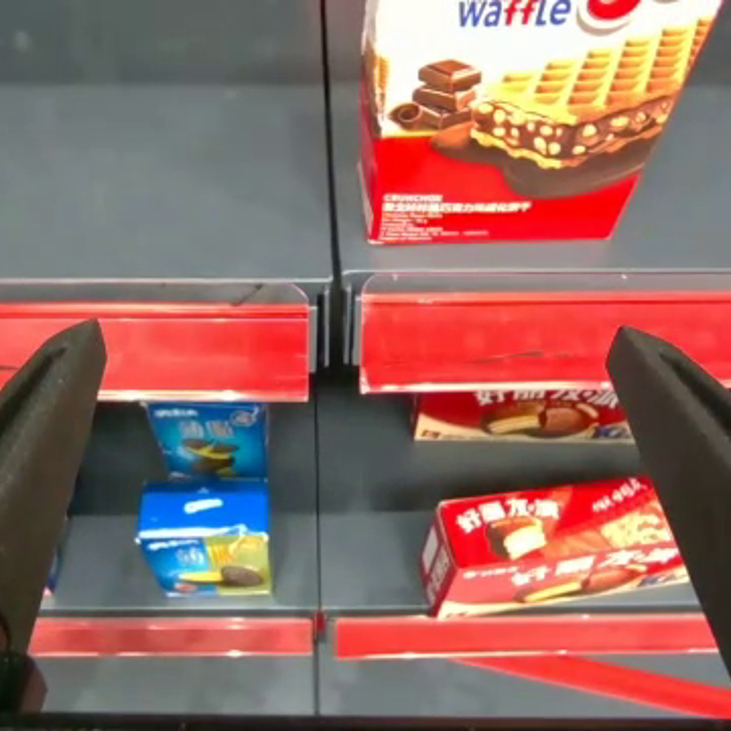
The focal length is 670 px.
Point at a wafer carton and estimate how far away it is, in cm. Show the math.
Position in the image: (522, 90)
Opposite edges: (364, 121), (667, 121)
Size in pixels = 667 - 364 = 303 px
Actual size ~ 9.8 cm
Distance from the camera = focal length * actual size / size in pixels = 670 * 9.8 / 303 = 21.7 cm
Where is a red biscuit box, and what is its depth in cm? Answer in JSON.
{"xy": [535, 547], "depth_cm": 48.3}
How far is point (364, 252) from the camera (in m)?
0.25
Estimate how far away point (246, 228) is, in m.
0.26
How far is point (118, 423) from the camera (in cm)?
66.4
